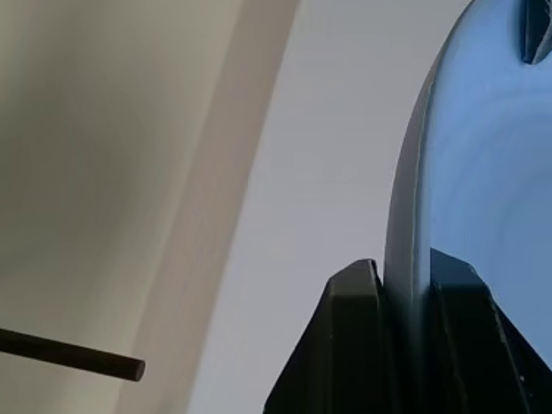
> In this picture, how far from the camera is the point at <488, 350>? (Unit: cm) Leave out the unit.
6.6
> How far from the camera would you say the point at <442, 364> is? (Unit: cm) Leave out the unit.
6.6
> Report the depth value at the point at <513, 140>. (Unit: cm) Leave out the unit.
13.9
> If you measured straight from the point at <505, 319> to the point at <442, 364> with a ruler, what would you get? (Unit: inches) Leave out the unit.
0.4
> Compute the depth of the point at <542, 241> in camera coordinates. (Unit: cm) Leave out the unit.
13.7
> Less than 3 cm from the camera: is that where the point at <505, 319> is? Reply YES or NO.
NO
